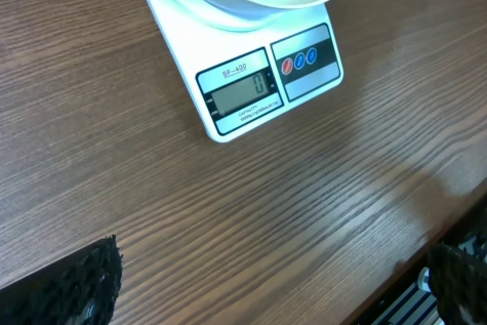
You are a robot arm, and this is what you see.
Q: How far does the hand have to reach forward to get level with the scale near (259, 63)? No need to be exact. Reply in plain English.
A: 21 centimetres forward.
Q: Tell me how to nudge the arm so it's aiming right at the scale. No need to be exact. Reply in plain English.
A: Shift 2 centimetres left and 1 centimetre up.
